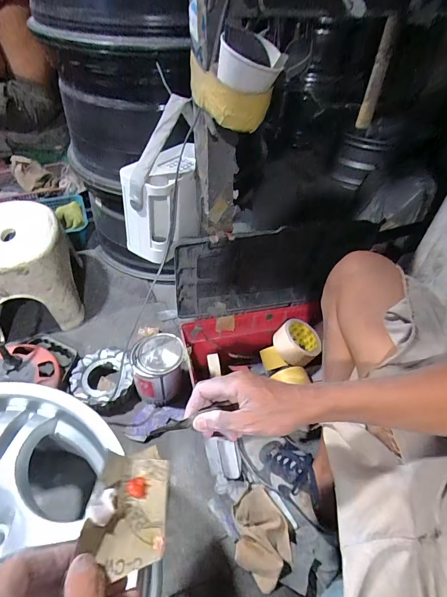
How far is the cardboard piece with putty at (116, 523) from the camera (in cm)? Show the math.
Edge pixels: (122, 455), (113, 583)
True span ≈ 9.5 cm
Span in pixels = sqrt((122 - 113)^2 + (583 - 455)^2) = 128 px
Focal length ≈ 340 px
Depth = focal length * true span / span in pixels = 340 * 9.5 / 128 = 25.2 cm
